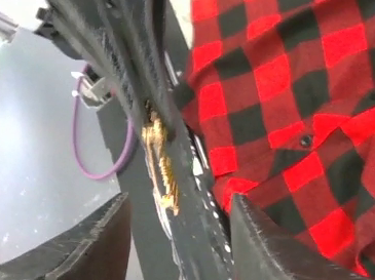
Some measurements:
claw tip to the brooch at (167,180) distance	0.01 metres
